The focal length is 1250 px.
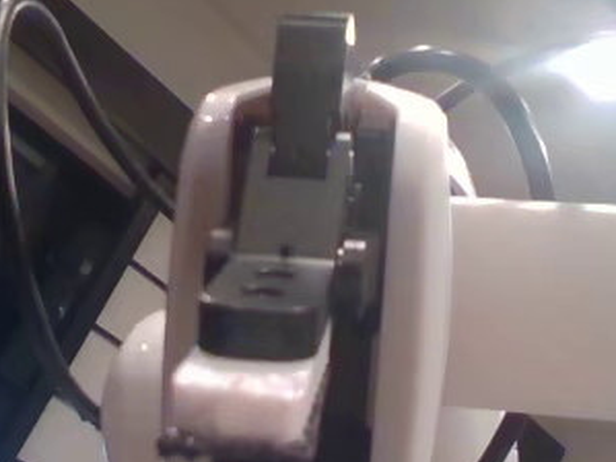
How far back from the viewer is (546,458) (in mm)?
3761

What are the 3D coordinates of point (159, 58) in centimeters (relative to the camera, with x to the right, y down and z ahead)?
(-33.9, -39.1, 288.8)

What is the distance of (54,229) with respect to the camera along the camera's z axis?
3387mm

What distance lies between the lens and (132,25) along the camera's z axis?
283.6cm

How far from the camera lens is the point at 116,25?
2807mm

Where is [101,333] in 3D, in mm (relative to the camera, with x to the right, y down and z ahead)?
(-576, 284, 3481)

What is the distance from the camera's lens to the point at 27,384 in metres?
3.262

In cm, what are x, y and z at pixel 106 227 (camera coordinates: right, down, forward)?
(-56.3, -0.9, 349.3)

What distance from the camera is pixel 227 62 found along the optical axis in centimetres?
302.5

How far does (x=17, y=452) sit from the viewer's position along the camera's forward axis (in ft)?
10.713

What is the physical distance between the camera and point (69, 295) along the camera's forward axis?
134.92 inches

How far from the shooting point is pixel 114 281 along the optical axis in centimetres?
347.8
